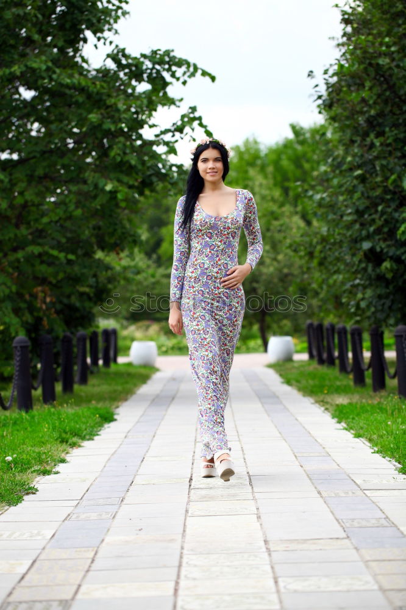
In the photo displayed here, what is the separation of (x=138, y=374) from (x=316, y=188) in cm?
580

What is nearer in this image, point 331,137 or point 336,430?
point 336,430

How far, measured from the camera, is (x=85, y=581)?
3.45 metres

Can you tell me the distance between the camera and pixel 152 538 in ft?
13.5

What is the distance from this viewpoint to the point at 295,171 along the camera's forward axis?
53094 mm

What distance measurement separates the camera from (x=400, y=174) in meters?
10.3

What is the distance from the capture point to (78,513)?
4770mm

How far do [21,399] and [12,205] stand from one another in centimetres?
397

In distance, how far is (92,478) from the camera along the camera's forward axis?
19.2ft

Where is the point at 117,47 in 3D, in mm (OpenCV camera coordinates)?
(-1294, -3910, 12273)

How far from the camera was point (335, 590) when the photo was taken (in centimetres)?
324

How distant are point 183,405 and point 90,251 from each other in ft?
12.8

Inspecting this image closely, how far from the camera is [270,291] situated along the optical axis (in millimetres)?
32062

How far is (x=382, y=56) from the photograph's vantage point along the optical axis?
415 inches

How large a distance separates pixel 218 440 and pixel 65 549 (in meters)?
1.67

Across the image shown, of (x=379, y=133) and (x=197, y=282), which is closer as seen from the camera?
(x=197, y=282)

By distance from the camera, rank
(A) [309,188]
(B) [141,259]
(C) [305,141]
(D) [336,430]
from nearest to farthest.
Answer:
(D) [336,430]
(A) [309,188]
(B) [141,259]
(C) [305,141]

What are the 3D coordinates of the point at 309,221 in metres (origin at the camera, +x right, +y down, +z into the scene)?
(6.37, -4.98, 48.28)

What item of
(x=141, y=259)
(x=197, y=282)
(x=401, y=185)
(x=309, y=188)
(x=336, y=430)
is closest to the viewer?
(x=197, y=282)

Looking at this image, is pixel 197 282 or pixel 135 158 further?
pixel 135 158

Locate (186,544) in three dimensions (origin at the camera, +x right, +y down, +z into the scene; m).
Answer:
(-0.08, 1.18, 3.98)

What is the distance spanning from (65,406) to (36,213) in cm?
350

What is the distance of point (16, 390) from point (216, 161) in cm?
510
